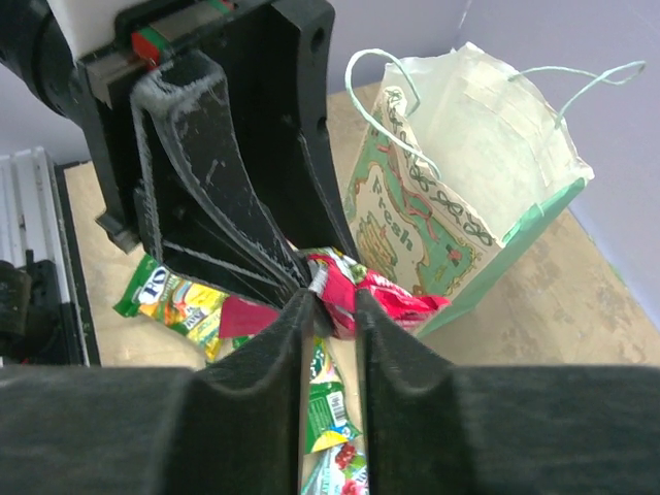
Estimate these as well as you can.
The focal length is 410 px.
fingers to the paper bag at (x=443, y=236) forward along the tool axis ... 0.148 m.
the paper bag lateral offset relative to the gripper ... Right: 0.093 m.
